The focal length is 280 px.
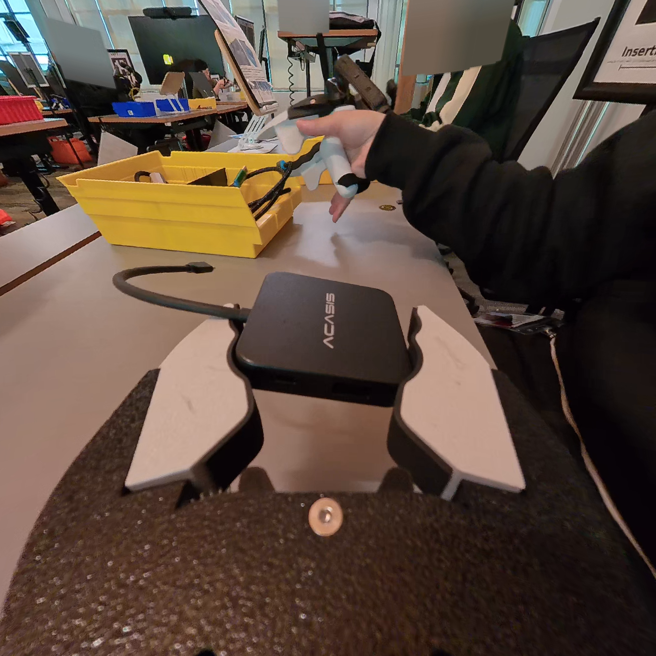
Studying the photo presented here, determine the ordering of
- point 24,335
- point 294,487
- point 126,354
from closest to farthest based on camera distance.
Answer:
point 294,487
point 126,354
point 24,335

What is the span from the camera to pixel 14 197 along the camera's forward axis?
3.052m

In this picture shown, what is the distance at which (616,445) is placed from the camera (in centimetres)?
21.6

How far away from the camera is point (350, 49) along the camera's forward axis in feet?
7.211

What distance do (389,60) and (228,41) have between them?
565.5 centimetres

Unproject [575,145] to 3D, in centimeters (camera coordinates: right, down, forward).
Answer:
(259.4, -191.7, 288.8)

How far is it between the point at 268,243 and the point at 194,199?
0.418ft

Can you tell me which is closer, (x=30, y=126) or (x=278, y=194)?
(x=278, y=194)

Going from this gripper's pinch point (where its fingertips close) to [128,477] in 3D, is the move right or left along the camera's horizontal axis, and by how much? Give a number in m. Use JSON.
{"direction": "left", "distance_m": 0.042}

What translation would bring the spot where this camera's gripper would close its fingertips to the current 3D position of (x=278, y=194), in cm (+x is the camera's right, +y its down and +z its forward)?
(-8.0, -20.7, 30.6)

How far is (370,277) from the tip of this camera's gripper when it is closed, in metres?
0.247

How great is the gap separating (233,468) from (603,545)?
75 millimetres

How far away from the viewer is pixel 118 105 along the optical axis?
2.542 meters

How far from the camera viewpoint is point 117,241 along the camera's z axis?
1.477 ft

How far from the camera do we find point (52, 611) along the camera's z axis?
4.2 centimetres

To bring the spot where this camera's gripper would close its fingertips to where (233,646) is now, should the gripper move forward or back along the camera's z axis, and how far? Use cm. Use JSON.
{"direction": "back", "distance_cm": 10.7}

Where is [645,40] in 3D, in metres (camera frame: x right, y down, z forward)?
(0.478, -0.433, 0.414)

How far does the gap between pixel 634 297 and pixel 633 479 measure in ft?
0.606

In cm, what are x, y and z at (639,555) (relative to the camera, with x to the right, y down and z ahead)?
(21.4, 15.6, 18.9)

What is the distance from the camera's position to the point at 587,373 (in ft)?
0.841

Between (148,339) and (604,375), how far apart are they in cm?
43.3

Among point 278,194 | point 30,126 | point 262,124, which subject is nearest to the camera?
point 278,194

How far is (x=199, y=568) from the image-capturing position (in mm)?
43

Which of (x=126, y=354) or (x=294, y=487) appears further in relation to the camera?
(x=126, y=354)

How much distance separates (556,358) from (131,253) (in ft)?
1.993

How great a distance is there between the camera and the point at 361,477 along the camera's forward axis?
7.29 inches

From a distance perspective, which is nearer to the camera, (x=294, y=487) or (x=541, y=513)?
(x=541, y=513)
